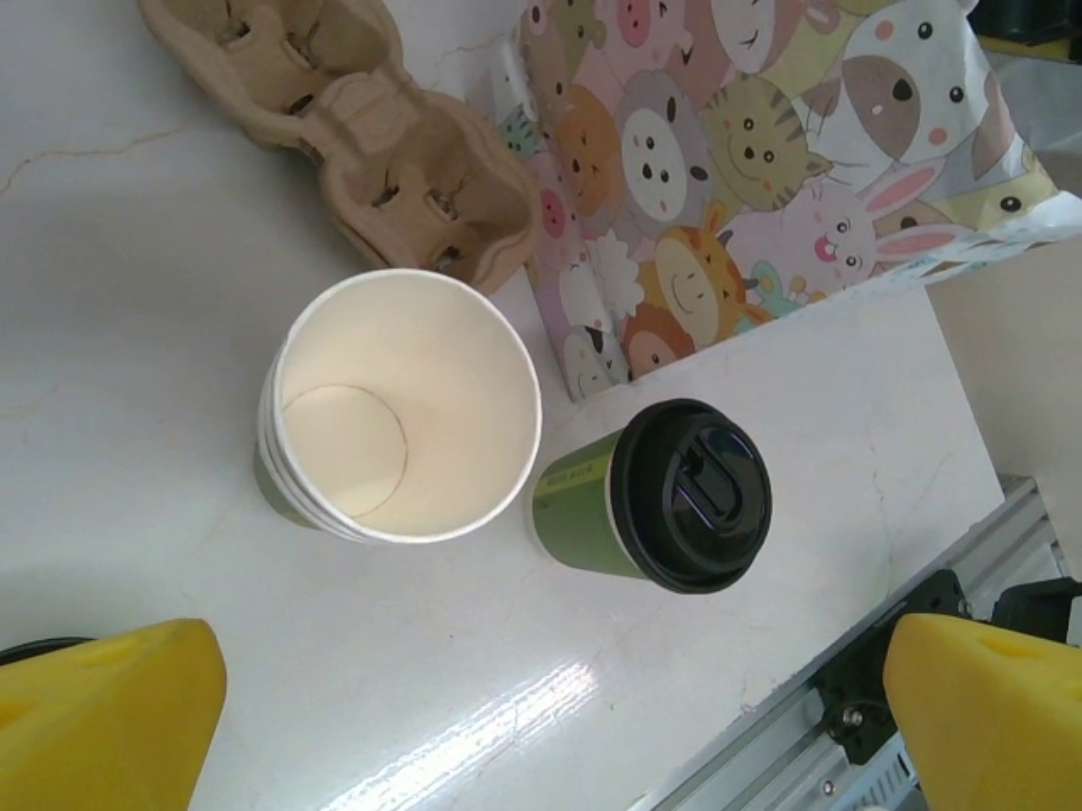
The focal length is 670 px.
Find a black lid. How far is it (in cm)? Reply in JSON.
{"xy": [688, 494], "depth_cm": 28.4}
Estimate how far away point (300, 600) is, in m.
0.31
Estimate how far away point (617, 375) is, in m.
0.37
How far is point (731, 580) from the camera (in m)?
0.30
